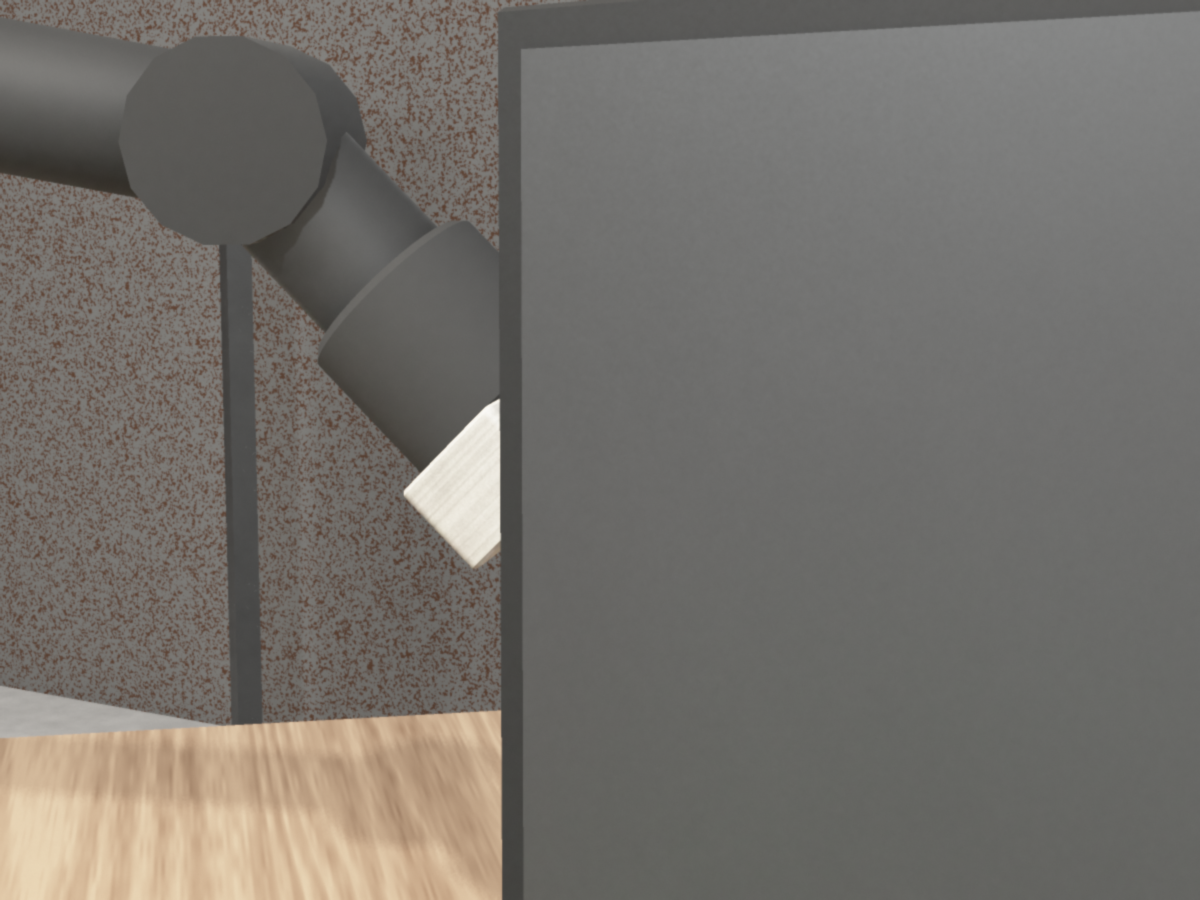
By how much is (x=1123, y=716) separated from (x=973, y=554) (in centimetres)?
3.8

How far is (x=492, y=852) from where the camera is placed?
109.8cm

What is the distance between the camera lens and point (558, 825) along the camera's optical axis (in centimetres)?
43.8

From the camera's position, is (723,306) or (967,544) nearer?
(967,544)

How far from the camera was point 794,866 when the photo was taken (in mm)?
378

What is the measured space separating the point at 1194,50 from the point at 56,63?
1.520 ft

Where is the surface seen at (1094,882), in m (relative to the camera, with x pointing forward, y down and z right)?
(0.322, 0.069, 0.079)

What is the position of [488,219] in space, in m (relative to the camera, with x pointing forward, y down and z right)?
(3.364, -0.384, -0.186)

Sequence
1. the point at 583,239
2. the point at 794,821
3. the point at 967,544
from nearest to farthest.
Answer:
the point at 967,544
the point at 794,821
the point at 583,239

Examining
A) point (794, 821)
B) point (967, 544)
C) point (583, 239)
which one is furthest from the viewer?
point (583, 239)

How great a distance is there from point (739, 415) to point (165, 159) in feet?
1.107

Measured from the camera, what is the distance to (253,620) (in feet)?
9.131

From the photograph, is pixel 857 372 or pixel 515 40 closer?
pixel 857 372

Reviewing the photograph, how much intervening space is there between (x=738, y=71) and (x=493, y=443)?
267 millimetres

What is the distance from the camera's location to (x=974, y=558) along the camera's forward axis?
33.6cm

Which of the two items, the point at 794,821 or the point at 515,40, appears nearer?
the point at 794,821

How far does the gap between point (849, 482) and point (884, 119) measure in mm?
64

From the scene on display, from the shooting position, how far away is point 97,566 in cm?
389.6

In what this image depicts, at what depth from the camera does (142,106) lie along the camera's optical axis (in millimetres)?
656

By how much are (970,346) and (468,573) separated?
316.7 cm

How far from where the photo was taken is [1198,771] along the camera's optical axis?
304 mm

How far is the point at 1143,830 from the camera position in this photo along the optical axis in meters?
0.314

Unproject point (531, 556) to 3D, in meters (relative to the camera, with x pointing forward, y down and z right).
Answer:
(0.436, 0.023, -0.015)
